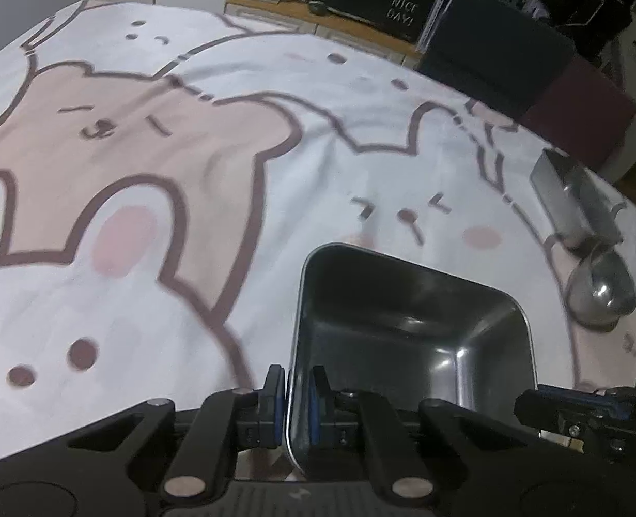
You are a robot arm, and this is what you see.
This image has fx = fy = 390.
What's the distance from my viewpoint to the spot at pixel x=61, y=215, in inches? 9 inches
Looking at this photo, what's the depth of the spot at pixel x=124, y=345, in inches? 8 inches
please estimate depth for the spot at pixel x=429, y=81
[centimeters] 50 centimeters
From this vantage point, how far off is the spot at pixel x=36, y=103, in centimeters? 29 centimeters
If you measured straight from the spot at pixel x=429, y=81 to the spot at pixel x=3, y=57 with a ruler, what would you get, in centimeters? 59 centimeters
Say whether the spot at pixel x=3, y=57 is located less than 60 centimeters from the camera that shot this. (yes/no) yes
